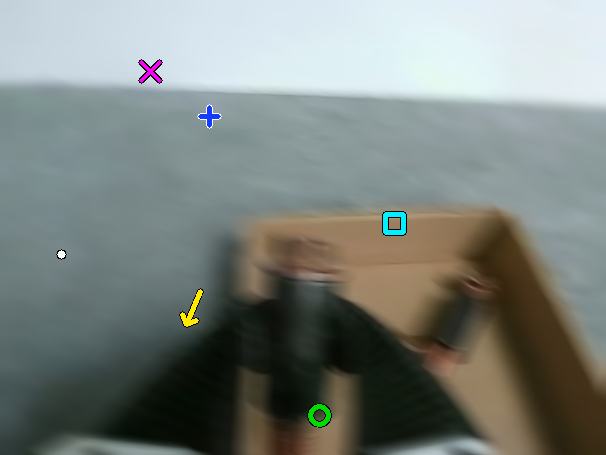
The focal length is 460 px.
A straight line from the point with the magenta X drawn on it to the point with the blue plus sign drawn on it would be 0.069 metres long.
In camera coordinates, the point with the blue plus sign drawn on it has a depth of 0.388 metres.
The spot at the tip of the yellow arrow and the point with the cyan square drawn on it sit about 0.128 metres from each other.
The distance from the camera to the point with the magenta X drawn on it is 0.403 metres.
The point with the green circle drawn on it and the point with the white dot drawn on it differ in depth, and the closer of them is the point with the green circle drawn on it.
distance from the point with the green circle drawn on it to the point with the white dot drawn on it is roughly 0.226 metres
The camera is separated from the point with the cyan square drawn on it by 0.261 metres.
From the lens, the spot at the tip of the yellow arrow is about 0.253 metres away.
